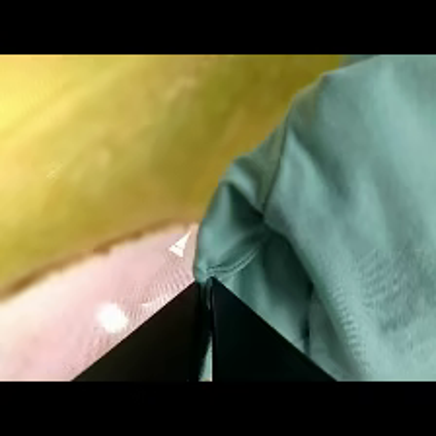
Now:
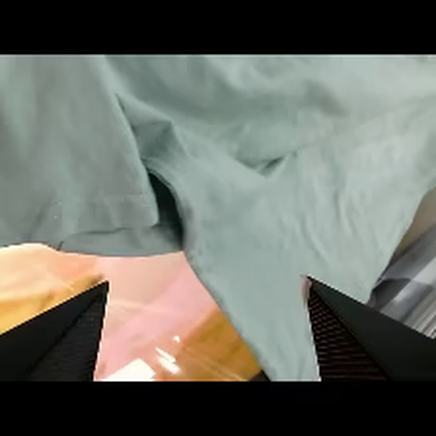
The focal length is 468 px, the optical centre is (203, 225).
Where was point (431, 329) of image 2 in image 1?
out of view
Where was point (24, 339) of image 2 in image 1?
on the gripper
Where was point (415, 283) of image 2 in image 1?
out of view
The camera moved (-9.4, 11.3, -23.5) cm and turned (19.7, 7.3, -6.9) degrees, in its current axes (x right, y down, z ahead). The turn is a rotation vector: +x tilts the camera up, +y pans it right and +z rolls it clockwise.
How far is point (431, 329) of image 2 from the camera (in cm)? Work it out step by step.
Match in image 1: out of view, so can't triangulate
Depth by eye ≈ 68.3 cm
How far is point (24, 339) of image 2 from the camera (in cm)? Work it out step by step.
Match in image 1: it moves with the camera, so can't triangulate
Depth by eye ≈ 8.4 cm
